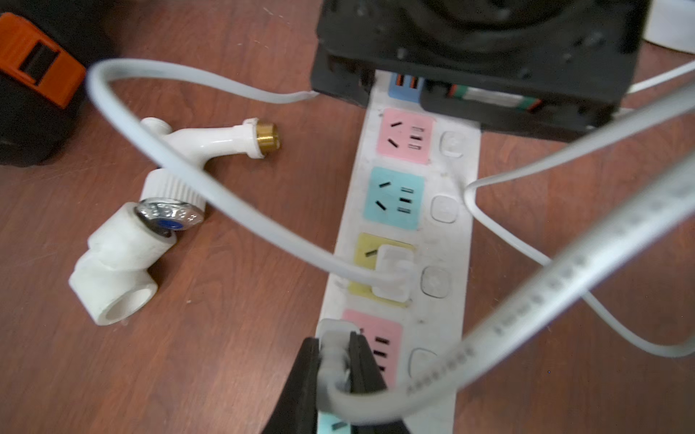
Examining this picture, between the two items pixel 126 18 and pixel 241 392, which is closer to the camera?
pixel 241 392

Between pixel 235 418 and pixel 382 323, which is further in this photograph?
pixel 235 418

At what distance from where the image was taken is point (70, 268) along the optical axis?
0.586 ft

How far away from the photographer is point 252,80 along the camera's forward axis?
0.700 feet

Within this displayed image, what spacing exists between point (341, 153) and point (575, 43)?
0.453 ft

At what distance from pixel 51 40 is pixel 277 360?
0.271 meters

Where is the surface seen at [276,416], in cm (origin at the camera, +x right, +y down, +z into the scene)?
(-1.6, 4.7, 6.1)

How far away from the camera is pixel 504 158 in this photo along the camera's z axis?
0.611 feet

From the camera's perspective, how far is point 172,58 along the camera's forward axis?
222 millimetres

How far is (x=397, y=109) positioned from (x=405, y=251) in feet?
0.281

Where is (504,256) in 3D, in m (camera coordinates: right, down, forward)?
(0.114, 0.027, 0.168)

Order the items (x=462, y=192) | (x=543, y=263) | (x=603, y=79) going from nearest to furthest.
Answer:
(x=603, y=79) < (x=462, y=192) < (x=543, y=263)

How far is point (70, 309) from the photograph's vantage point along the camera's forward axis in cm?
17.1

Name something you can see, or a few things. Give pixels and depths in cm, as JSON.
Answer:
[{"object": "long white power strip", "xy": [456, 241], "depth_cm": 13.7}, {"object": "white pipe elbow", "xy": [117, 269], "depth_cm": 14.8}, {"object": "white plastic tap", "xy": [210, 140], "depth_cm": 17.5}, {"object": "pink socket", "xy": [390, 330], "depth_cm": 12.6}]

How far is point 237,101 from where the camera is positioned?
20.8cm

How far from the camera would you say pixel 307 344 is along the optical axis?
3.43 inches

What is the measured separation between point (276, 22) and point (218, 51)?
0.194ft

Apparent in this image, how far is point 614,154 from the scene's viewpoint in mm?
184
